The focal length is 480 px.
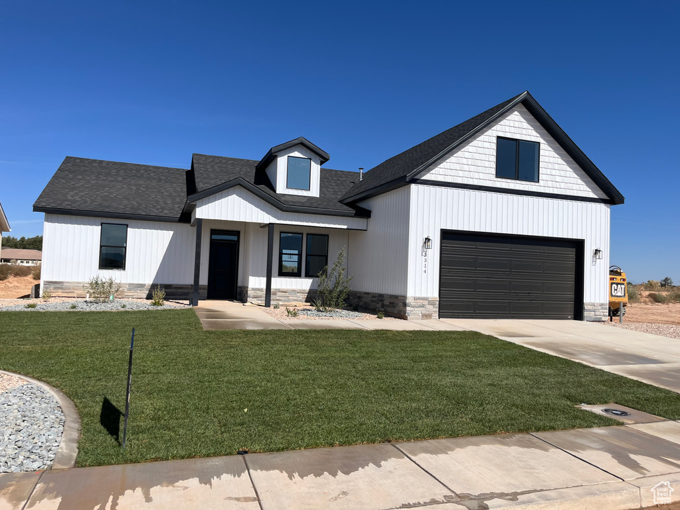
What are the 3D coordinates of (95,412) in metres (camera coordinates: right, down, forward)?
(-2.55, 1.64, 5.00)

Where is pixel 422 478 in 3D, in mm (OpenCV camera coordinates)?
(670, 1812, 3875)

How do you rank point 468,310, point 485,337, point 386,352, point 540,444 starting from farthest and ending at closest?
point 468,310 → point 485,337 → point 386,352 → point 540,444

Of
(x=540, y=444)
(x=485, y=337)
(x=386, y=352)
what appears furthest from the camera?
(x=485, y=337)

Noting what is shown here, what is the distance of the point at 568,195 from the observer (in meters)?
15.8

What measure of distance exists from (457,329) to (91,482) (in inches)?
409

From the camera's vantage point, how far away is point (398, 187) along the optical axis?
15.3 metres

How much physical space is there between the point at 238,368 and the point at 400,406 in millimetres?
2621

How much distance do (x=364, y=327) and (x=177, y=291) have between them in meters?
9.04

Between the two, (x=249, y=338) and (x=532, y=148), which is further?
(x=532, y=148)

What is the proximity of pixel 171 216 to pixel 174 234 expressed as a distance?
27.3 inches

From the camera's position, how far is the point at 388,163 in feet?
66.1

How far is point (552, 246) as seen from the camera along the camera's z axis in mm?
15922

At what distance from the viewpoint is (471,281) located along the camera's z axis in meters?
15.1

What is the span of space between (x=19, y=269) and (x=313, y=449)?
39.9 metres

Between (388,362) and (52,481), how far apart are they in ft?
18.0

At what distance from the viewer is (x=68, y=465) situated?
380cm

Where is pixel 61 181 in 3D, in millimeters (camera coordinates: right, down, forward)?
(-10695, -2817, 18344)

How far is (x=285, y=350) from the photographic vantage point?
8.63 metres

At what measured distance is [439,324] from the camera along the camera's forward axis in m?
13.5

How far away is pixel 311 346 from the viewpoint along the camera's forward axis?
920 centimetres

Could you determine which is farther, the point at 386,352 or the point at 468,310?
the point at 468,310

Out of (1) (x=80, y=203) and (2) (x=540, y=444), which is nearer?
(2) (x=540, y=444)
